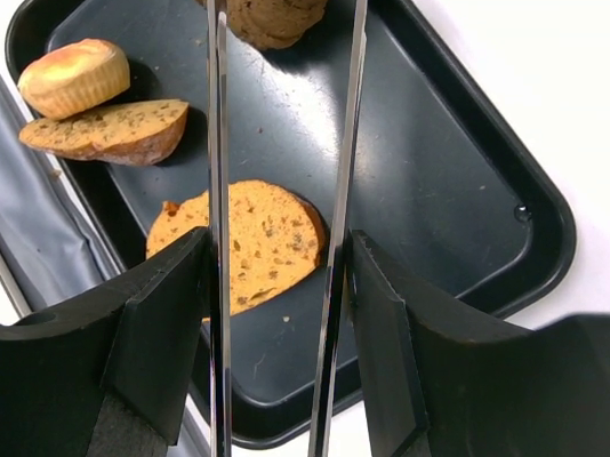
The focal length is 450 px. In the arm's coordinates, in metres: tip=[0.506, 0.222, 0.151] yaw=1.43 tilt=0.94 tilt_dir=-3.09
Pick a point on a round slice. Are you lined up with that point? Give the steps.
Round slice: pixel (78, 75)
Going straight down, the gripper lands at: (332, 223)
Error right in the image: about -0.147 m
Error up in the image: about 0.085 m
Image right, in the arm's axes = (cos(yaw), sin(yaw)) = (cos(1.43), sin(1.43)) = (0.140, 0.990)
Image up, in the arm's axes = (-sin(yaw), cos(yaw)) = (-0.990, 0.140)
Move = error right * image right + error up * image up = -0.147 * (0.140, 0.990) + 0.085 * (-0.990, 0.140) = (-0.105, -0.134) m
New position = tip + move = (0.506, 0.222) + (-0.105, -0.134) = (0.401, 0.088) m
Distance to move = sqrt((-0.105)^2 + (-0.134)^2) = 0.170 m
Lined up (within 0.02 m)? 0.170 >= 0.02, so no
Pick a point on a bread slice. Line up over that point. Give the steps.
Bread slice: pixel (137, 133)
Going straight down, the gripper lands at: (332, 223)
Error right in the image: about -0.112 m
Error up in the image: about 0.052 m
Image right, in the arm's axes = (cos(yaw), sin(yaw)) = (cos(1.43), sin(1.43)) = (0.140, 0.990)
Image up, in the arm's axes = (-sin(yaw), cos(yaw)) = (-0.990, 0.140)
Move = error right * image right + error up * image up = -0.112 * (0.140, 0.990) + 0.052 * (-0.990, 0.140) = (-0.067, -0.104) m
New position = tip + move = (0.506, 0.222) + (-0.067, -0.104) = (0.439, 0.118) m
Distance to move = sqrt((-0.067)^2 + (-0.104)^2) = 0.124 m
Lined up to begin with (within 0.02 m)? 0.124 >= 0.02, so no
